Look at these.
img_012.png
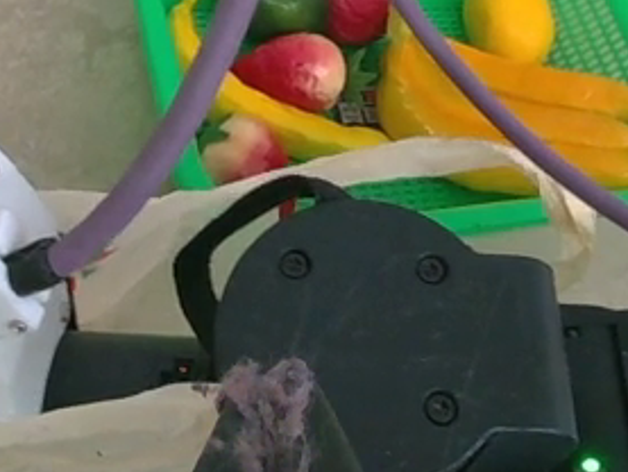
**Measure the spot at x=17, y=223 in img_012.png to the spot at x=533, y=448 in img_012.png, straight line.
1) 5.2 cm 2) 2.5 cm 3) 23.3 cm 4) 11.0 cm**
4) 11.0 cm

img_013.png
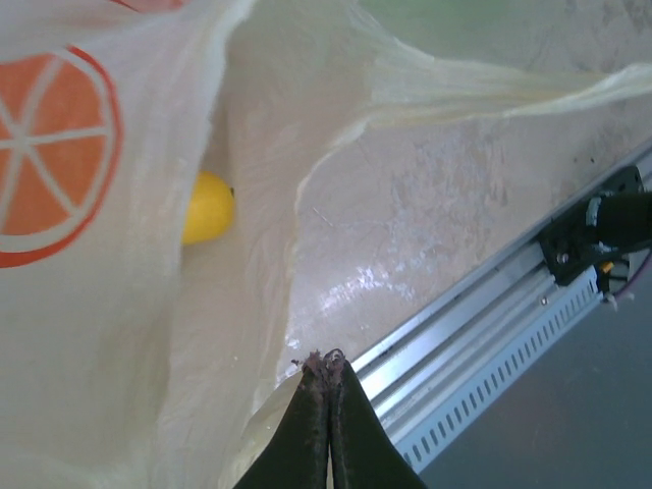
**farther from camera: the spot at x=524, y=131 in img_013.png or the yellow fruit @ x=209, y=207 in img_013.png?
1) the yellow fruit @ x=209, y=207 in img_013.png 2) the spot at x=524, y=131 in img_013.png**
2) the spot at x=524, y=131 in img_013.png

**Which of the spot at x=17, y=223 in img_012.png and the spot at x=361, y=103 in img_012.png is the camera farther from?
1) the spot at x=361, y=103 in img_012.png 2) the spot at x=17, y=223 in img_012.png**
1) the spot at x=361, y=103 in img_012.png

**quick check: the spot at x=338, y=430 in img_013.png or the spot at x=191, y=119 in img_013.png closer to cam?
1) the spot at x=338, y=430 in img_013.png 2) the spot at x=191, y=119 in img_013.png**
1) the spot at x=338, y=430 in img_013.png

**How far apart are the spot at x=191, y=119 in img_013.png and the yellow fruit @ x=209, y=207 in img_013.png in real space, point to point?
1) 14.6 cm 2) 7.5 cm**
2) 7.5 cm

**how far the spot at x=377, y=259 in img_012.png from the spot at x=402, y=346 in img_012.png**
1.8 cm

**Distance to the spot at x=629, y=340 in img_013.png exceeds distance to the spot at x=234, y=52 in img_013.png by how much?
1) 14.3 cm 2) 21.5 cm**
2) 21.5 cm

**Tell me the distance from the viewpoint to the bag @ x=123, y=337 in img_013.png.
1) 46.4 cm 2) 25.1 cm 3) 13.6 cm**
2) 25.1 cm

